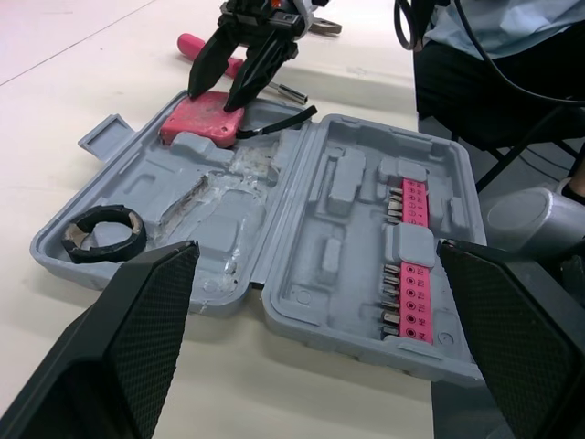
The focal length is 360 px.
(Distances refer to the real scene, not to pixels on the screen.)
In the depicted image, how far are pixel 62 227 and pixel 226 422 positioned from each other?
145 millimetres

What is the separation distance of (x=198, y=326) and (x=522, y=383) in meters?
0.150

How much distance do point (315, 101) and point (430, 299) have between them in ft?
0.815

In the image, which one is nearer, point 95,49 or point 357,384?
point 357,384

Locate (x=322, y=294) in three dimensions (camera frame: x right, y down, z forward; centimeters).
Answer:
(1.7, 4.0, 19.2)

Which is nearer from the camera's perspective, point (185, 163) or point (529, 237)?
point (185, 163)

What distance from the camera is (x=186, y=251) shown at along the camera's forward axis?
0.092m

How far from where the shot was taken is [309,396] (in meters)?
0.165

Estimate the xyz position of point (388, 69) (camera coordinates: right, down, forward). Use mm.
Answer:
(123, -186, 444)

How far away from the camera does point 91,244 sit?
8.02 inches

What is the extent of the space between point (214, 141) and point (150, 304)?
22.5 centimetres

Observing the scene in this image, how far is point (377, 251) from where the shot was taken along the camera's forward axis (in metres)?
0.215

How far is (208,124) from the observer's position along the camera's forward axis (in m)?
0.284

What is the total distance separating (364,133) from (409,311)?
0.168 m

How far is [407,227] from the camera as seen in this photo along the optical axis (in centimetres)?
21.5

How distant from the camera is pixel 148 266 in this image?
7.4cm

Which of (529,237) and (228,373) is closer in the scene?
(228,373)

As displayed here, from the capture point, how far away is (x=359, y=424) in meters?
0.158

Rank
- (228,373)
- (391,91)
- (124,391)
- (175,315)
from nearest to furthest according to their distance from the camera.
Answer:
(124,391) < (175,315) < (228,373) < (391,91)

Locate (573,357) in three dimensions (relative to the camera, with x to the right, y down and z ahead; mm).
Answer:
(44, 21, 54)

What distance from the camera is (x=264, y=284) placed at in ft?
0.612

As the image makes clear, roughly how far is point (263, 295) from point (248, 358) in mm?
31

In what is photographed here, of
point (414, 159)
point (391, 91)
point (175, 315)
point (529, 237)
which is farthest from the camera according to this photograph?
point (391, 91)
